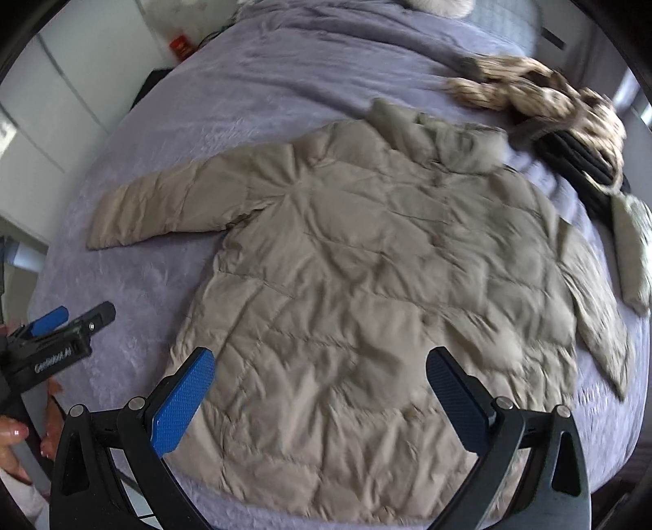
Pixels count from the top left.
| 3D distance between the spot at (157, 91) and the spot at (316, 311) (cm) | 92 |
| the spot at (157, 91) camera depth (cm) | 54 |
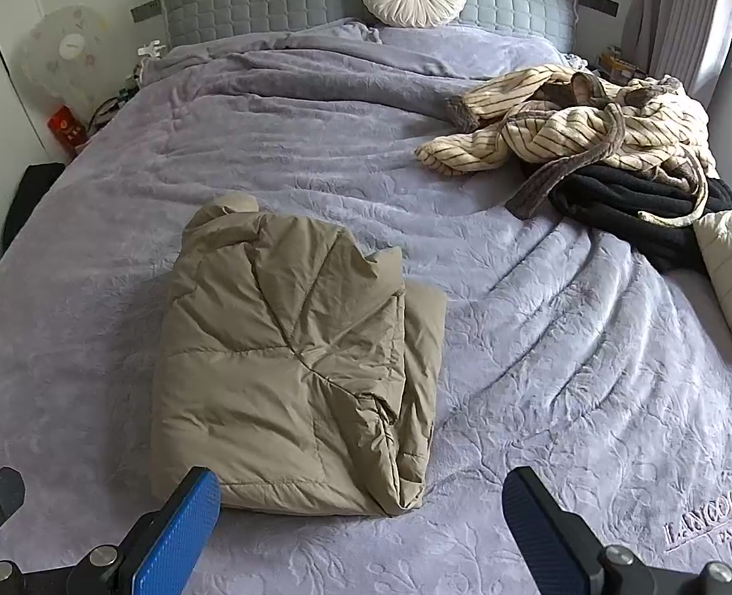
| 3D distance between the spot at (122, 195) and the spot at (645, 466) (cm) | 86 |
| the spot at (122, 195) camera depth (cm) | 61 |
